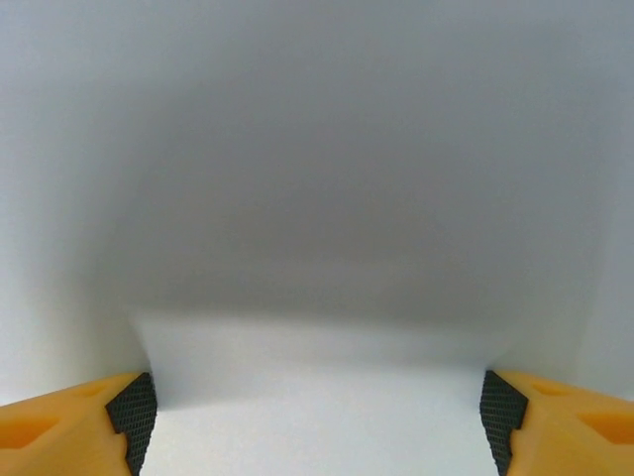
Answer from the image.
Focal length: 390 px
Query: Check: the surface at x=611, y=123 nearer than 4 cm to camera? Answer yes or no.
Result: no
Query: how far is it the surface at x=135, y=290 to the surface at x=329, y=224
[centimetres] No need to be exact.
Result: 4
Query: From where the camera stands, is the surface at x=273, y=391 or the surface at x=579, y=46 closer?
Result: surface at x=579, y=46
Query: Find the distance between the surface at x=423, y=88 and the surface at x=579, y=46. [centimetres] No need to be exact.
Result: 3
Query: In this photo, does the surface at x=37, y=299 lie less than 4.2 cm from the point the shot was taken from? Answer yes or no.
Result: no
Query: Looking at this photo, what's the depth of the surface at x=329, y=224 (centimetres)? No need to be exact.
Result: 8
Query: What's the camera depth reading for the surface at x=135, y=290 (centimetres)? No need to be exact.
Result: 8
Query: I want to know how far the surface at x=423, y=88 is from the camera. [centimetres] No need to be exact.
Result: 7
